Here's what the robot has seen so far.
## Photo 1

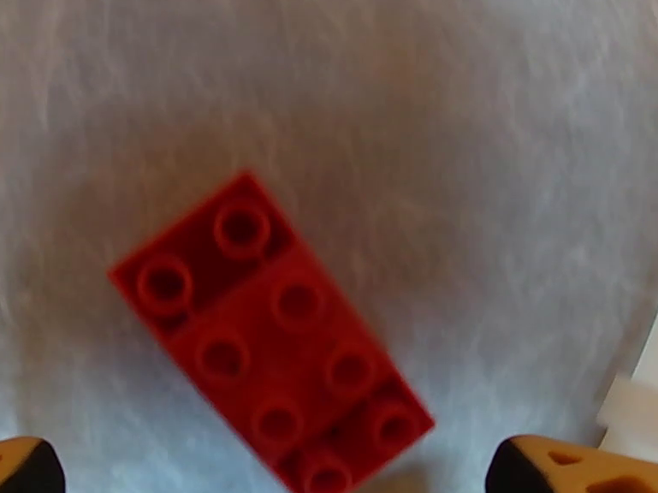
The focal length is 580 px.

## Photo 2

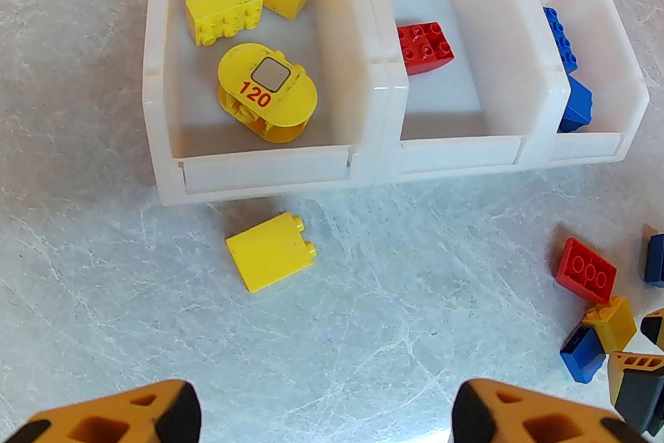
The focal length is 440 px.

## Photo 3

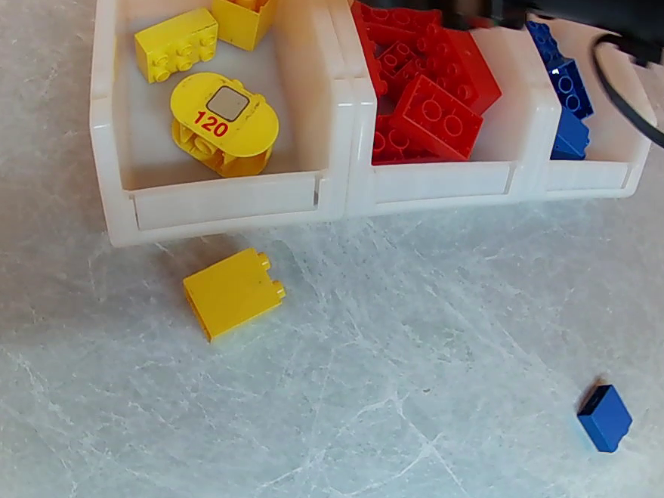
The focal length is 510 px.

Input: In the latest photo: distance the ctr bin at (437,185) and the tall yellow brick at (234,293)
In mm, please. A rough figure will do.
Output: 124
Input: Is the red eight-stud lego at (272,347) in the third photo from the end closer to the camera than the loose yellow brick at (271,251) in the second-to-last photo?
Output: Yes.
